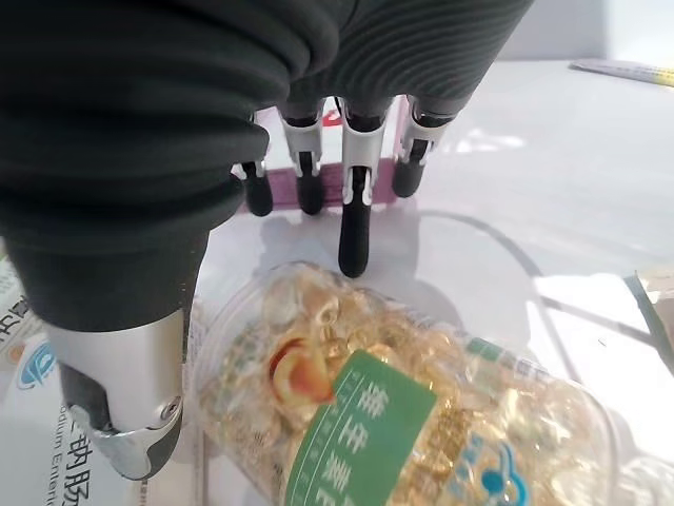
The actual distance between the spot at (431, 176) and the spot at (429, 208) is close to 25 mm.
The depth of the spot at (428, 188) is 176 mm.
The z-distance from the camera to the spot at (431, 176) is 181 mm.
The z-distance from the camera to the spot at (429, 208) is 167 mm.
